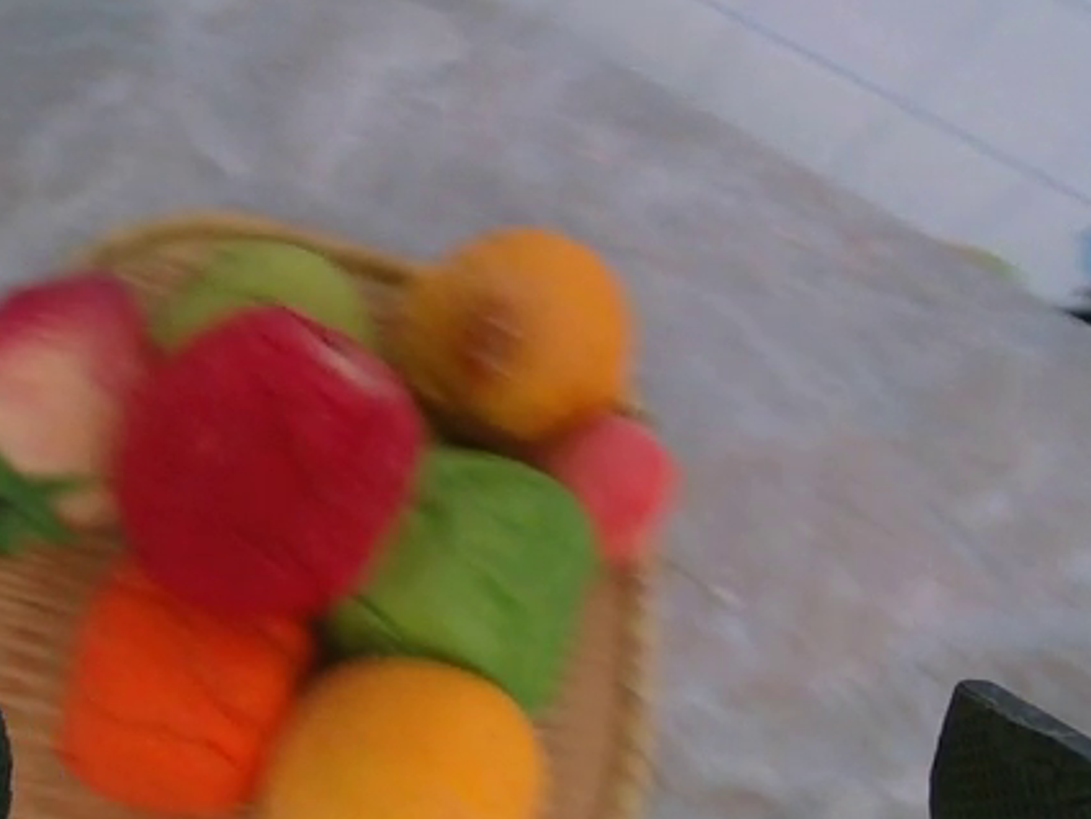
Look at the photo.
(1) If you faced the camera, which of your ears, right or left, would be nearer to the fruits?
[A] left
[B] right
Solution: [B] right
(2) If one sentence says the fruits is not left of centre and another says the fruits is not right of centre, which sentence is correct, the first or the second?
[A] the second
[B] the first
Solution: [A] the second
